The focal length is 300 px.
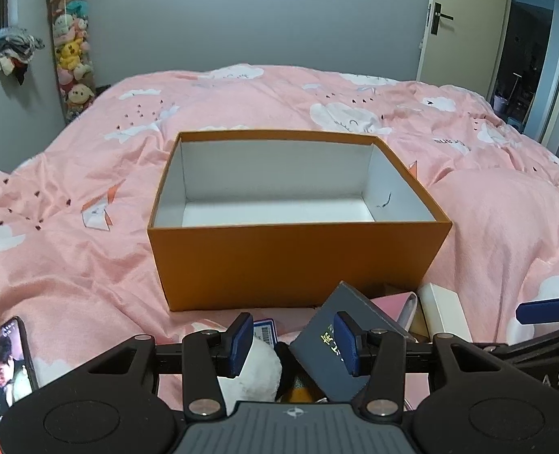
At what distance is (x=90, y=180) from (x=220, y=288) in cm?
37.2

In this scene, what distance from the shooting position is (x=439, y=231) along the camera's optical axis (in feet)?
0.888

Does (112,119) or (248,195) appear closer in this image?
(248,195)

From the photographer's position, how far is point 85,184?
0.461 m

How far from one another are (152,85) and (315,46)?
993 millimetres

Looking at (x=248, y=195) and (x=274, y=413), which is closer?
(x=274, y=413)

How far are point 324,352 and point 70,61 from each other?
2042 mm

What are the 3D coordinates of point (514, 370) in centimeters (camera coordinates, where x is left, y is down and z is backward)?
(-6.4, 3.8, -5.8)

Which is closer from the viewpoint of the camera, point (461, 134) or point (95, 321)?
point (95, 321)

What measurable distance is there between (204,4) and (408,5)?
1132mm

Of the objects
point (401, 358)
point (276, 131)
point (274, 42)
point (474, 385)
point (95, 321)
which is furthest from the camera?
point (274, 42)

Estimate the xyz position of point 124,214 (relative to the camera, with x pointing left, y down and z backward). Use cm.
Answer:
(21.9, -2.2, -39.1)

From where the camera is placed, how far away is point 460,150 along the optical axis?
0.509 meters

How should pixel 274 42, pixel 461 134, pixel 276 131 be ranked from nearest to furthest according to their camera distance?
pixel 276 131 → pixel 461 134 → pixel 274 42

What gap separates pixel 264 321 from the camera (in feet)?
0.899

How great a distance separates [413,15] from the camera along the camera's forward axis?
4.324 ft

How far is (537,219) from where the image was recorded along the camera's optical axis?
268 millimetres

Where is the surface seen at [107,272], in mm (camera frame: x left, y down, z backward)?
(189, 46, -293)

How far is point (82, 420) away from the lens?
4.6cm

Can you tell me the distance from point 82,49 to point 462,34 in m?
2.284

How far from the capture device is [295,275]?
28.0 cm

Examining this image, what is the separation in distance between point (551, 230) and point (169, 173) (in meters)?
0.455

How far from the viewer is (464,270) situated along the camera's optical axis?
299mm
